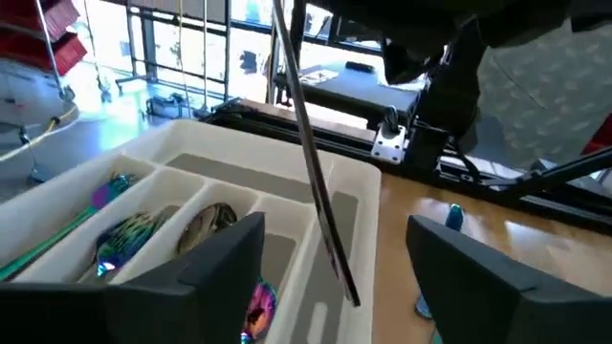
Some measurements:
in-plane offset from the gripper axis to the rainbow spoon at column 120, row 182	21.1 cm to the left; 6.4 cm down
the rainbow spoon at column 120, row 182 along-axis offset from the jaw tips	20.6 cm
